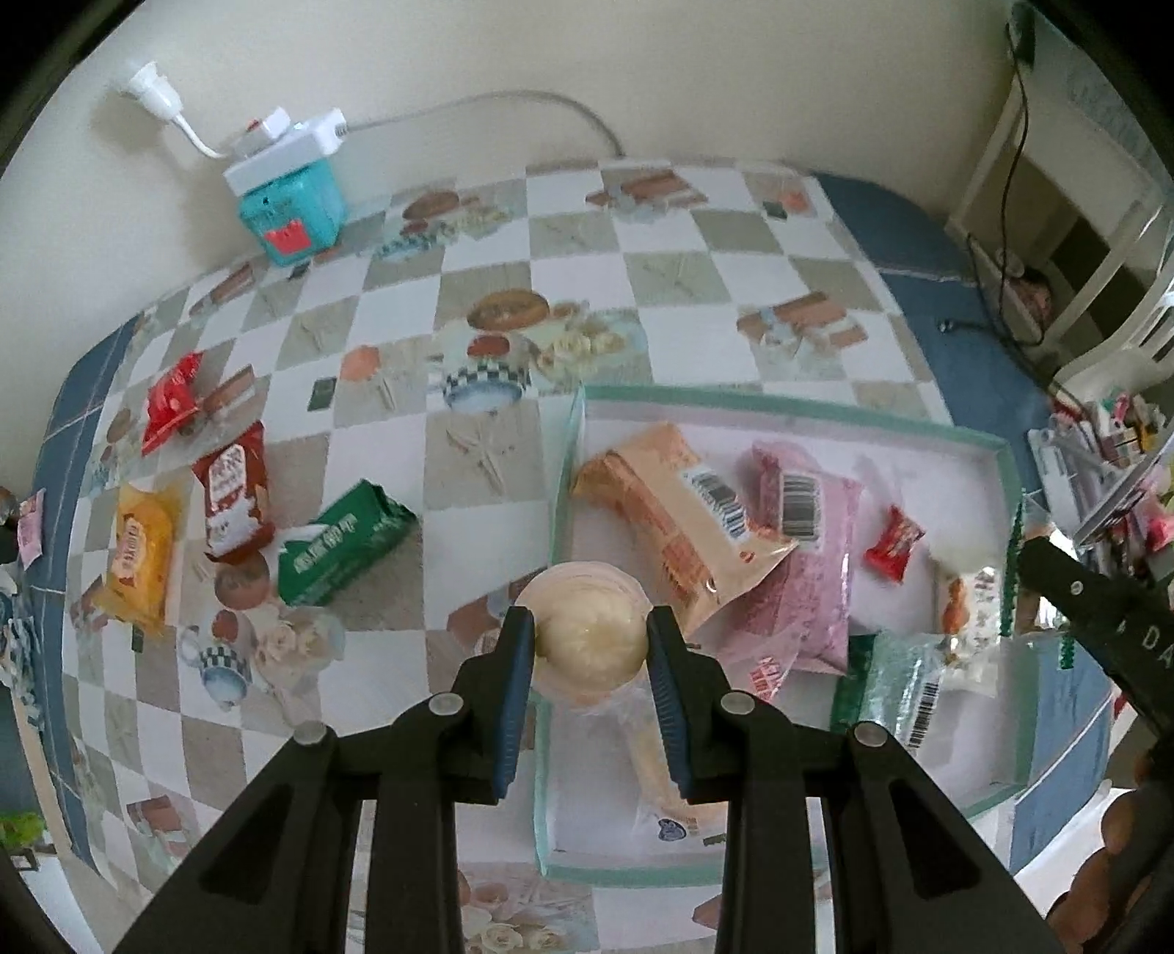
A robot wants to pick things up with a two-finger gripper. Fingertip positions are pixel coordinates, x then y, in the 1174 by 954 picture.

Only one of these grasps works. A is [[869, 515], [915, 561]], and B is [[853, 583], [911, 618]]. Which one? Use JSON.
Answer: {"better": "A", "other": "misses"}

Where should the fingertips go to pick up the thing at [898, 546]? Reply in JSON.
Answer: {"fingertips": [[861, 525], [918, 565]]}

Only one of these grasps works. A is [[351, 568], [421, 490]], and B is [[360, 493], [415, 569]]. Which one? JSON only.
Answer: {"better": "B", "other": "finger_hits_object"}

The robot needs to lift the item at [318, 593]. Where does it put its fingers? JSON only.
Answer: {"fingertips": [[337, 645], [371, 478]]}

